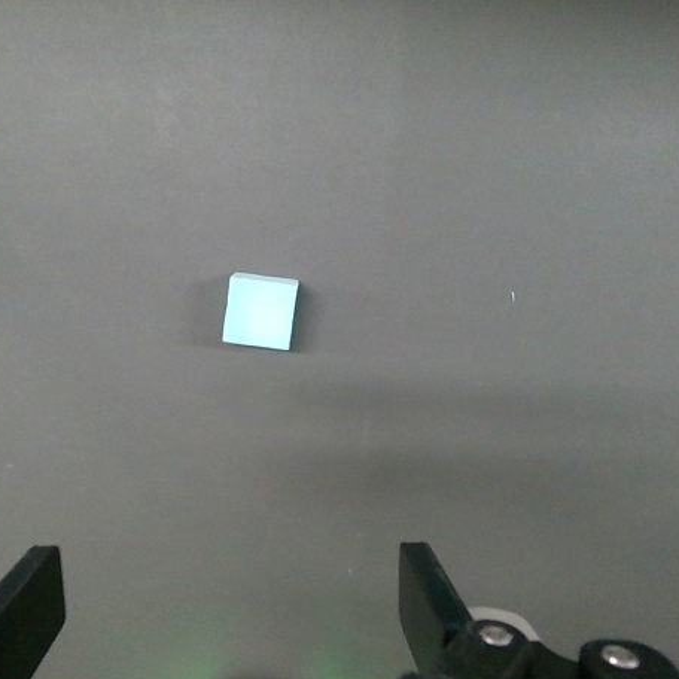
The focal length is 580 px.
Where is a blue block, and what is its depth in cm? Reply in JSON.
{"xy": [259, 311], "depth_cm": 50.8}
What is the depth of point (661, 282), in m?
0.549
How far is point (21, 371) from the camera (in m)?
0.600
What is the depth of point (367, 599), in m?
0.645
